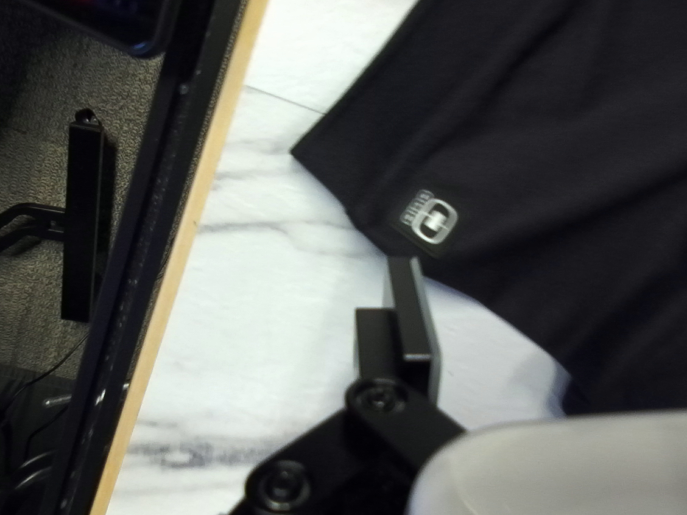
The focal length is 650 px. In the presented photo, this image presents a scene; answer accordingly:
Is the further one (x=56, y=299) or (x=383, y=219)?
(x=56, y=299)

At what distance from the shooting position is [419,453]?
0.090m

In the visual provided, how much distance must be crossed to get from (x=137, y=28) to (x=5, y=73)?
3.040 ft

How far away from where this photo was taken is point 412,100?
9.16 inches

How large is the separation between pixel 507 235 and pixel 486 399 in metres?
0.082

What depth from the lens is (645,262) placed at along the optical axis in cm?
27.5

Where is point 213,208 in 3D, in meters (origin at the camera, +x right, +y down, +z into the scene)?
(-0.048, -0.018, 0.238)

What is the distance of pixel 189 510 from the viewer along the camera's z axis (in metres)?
0.298

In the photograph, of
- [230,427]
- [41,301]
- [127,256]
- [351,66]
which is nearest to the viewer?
[351,66]

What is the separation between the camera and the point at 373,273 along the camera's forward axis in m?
0.259

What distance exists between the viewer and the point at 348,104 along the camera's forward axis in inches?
8.97

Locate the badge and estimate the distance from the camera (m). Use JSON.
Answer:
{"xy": [430, 220], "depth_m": 0.251}

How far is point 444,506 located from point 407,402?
0.033 meters

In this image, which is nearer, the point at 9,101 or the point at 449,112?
the point at 449,112

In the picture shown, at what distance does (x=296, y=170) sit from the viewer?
237 mm

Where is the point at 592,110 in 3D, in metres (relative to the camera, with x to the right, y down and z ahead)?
(0.094, -0.056, 0.247)

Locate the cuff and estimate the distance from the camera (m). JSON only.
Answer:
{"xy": [496, 304], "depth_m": 0.274}

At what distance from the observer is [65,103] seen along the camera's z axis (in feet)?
3.303

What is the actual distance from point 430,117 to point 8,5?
935 mm

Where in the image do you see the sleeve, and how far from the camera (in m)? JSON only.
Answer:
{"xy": [514, 125], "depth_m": 0.248}
